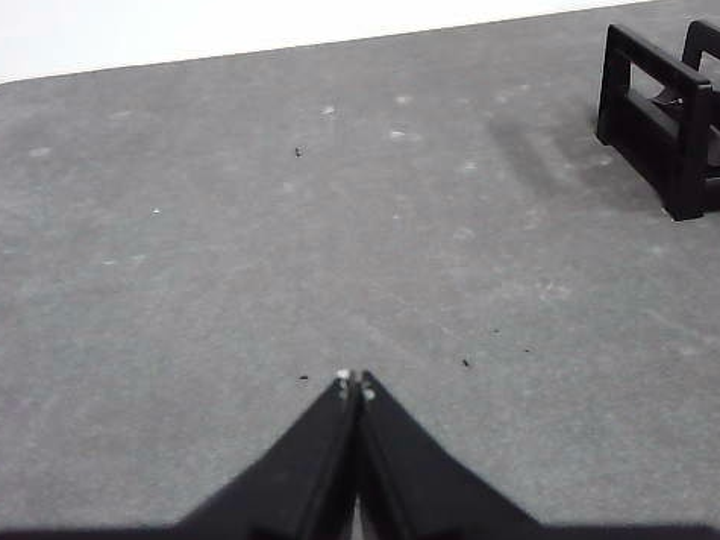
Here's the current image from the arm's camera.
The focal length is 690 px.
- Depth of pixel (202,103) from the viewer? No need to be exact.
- 618 millimeters
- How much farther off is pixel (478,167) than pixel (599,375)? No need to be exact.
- 169 millimeters
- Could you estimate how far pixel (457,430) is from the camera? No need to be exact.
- 275 millimeters
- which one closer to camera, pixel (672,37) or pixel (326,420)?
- pixel (326,420)
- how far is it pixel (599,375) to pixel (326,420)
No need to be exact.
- 213 millimeters
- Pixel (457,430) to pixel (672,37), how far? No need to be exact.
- 529 millimeters
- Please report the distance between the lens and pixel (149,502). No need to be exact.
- 259 millimeters
